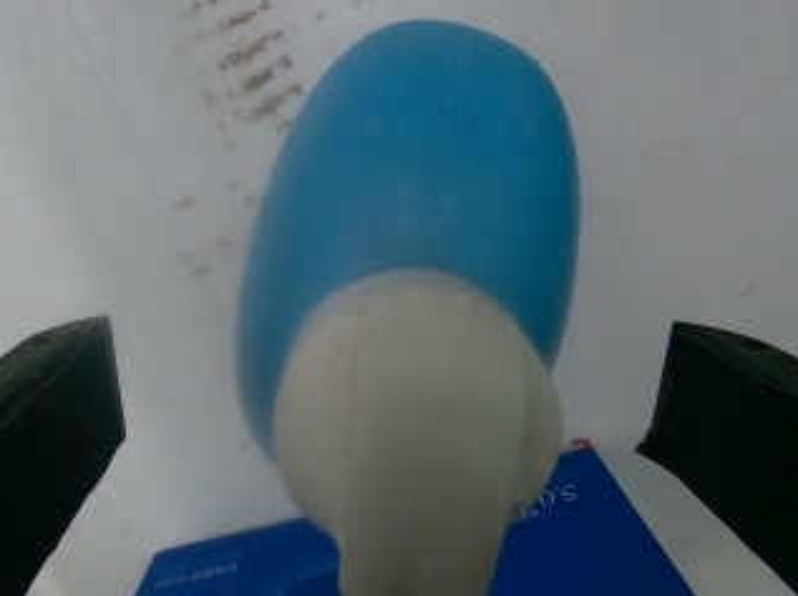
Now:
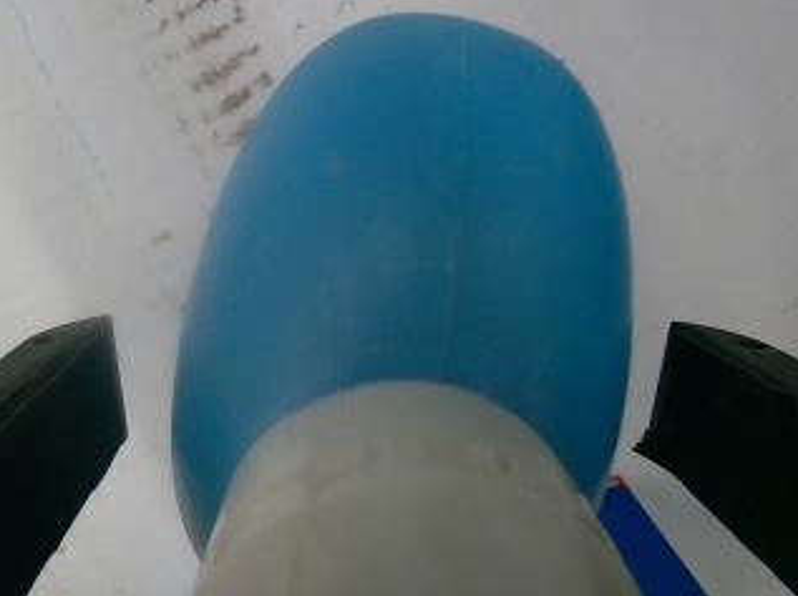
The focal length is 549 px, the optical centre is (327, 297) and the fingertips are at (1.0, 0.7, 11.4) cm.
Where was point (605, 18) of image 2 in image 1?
[591, 25]
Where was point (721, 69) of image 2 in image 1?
[693, 73]
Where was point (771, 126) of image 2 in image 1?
[735, 126]
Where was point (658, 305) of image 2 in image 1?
[628, 285]
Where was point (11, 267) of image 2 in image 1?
[45, 226]
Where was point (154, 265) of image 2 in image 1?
[176, 229]
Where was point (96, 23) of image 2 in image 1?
[136, 3]
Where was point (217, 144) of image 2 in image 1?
[239, 119]
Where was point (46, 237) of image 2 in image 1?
[78, 199]
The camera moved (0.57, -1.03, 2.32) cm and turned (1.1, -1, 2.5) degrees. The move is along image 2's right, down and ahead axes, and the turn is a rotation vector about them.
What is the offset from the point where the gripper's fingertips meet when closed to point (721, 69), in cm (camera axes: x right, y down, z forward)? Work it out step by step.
Match in image 1: (693, 73)
Lens distortion: small
With the camera's turn undone = (693, 73) rotated by (-1.1, 1, -2.5) degrees = (694, 67)
Parallax in x = 694 − 721 = -27 px
Pixels from centre = 694 − 327 = 367 px
Depth = (focal length × move right − pixels from centre × move ahead) / parallax = (549 × 0.57 − 367 × 2.32) / (-27) = (312.93 − 851.44) / (-27) = -538.51 / (-27) = 19.9 cm
Right of the camera ≈ 14.5 cm
Down from the camera ≈ -8.4 cm
From the fingertips = (right, down, depth) − fingertips = (14.5, -8.4, 19.9) − (1.0, 0.7, 11.4) = (13.5, -9.1, 8.5) cm
Between the fingers? no
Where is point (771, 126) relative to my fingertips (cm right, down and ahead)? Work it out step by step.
Match in image 1: (735, 126)
Lens distortion: small
With the camera's turn undone = (735, 126) rotated by (-1.1, 1, -2.5) degrees = (740, 117)
Parallax in x = 740 − 771 = -31 px
Pixels from centre = 740 − 327 = 413 px
Depth = (focal length × move right − pixels from centre × move ahead) / parallax = (549 × 0.57 − 413 × 2.32) / (-31) = (312.93 − 958.16) / (-31) = -645.23 / (-31) = 20.8 cm
Right of the camera ≈ 17.0 cm
Down from the camera ≈ -6.6 cm
From the fingertips = (right, down, depth) − fingertips = (17.0, -6.6, 20.8) − (1.0, 0.7, 11.4) = (16.0, -7.3, 9.4) cm
Between the fingers? no
